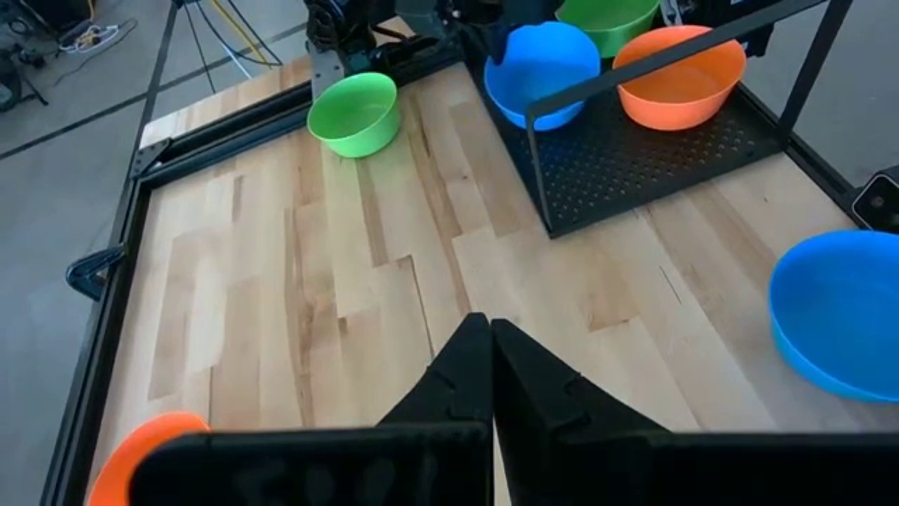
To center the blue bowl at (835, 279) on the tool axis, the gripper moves 0.274 meters to the right and 0.075 meters down.
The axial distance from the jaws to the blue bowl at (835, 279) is 0.215 meters.
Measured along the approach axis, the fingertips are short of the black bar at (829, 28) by 0.261 meters.
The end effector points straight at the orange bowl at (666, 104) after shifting 0.191 meters to the right and 0.045 meters up.
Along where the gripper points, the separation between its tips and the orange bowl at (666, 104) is 0.357 meters.
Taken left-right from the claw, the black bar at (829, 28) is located 0.256 meters to the right.
